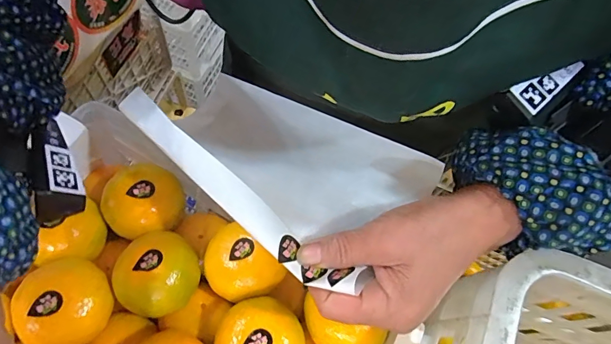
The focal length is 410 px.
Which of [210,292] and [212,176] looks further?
[210,292]

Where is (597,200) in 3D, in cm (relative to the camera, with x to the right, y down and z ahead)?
(16.8, 1.6, 24.3)

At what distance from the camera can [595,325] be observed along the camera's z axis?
0.315 metres

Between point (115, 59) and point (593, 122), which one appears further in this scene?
point (115, 59)

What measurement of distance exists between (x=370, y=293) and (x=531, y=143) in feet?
0.454

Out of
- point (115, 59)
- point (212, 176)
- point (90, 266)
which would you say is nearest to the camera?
point (212, 176)

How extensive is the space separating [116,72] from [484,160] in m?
0.850

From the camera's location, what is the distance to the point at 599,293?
274 millimetres

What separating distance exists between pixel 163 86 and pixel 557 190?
1054 mm

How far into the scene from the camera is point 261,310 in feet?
1.012

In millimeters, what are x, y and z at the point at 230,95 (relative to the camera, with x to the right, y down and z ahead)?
(-72, -73, 387)

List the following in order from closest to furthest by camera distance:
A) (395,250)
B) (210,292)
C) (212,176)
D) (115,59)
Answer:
1. (395,250)
2. (212,176)
3. (210,292)
4. (115,59)

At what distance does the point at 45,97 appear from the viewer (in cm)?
24.9

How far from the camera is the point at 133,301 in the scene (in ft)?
0.986

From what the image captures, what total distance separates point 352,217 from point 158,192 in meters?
0.168

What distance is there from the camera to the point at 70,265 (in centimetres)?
30.7

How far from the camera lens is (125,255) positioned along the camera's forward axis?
0.319m

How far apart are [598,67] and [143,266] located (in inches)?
13.76

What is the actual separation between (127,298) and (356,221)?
18.1cm

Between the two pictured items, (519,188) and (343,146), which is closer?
(519,188)

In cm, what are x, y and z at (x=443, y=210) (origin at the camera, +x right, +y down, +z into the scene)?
(8.4, 2.4, 25.3)

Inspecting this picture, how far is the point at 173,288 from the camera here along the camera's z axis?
310 millimetres

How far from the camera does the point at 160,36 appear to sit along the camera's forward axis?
3.435ft
